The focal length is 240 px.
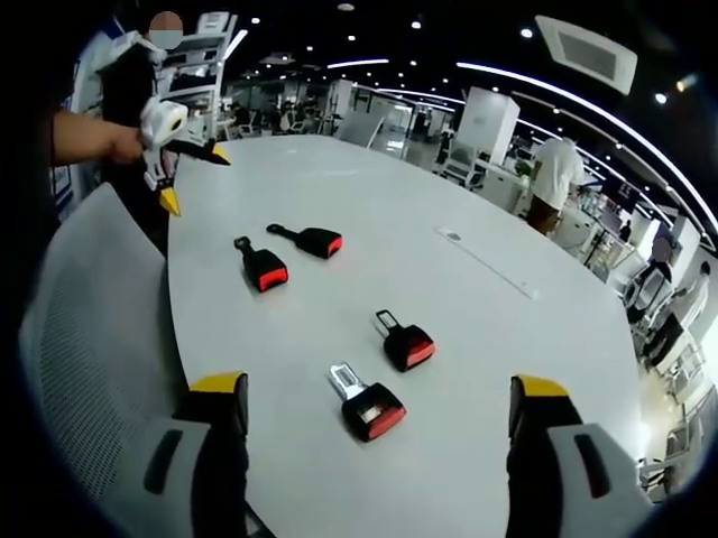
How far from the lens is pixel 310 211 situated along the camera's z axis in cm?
53.8

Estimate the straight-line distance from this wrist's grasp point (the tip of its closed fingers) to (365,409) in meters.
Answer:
0.093

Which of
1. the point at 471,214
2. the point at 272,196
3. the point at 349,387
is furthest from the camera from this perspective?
the point at 471,214

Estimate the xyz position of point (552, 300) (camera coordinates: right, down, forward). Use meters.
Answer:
(0.448, 0.067, 0.441)

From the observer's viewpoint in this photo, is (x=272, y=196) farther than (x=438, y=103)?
No

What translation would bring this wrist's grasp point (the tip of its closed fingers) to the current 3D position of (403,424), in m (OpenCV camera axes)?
(0.034, 0.095, 0.083)

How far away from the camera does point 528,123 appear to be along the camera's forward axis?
4.122 meters

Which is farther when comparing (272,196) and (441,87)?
(441,87)

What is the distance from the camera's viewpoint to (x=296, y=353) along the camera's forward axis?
0.254 metres

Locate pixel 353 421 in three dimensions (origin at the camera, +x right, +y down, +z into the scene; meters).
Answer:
(-0.012, 0.138, 0.188)

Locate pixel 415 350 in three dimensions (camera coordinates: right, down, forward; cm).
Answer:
(5.5, 8.7, 25.4)

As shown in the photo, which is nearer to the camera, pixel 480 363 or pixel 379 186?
pixel 480 363

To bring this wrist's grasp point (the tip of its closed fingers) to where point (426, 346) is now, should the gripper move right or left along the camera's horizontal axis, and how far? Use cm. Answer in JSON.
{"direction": "right", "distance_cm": 6.6}

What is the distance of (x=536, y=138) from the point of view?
4.279m

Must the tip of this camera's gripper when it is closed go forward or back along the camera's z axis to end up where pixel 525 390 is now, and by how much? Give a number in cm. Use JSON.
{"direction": "back", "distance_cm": 4.3}

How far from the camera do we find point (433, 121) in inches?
200.51

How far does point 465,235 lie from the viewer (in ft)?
1.948

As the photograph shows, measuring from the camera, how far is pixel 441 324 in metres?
0.331

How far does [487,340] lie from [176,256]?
550 mm

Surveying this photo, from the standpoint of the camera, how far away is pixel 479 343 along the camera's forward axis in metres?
0.312

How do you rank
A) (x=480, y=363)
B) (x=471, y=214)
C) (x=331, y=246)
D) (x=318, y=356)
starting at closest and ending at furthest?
(x=318, y=356) < (x=480, y=363) < (x=331, y=246) < (x=471, y=214)

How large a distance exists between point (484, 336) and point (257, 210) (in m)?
0.533

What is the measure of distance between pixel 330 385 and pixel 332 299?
0.130 meters

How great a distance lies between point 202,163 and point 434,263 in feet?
3.500

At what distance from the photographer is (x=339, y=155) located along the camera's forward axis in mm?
1103

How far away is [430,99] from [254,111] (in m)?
4.744

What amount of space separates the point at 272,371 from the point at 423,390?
17.2 cm
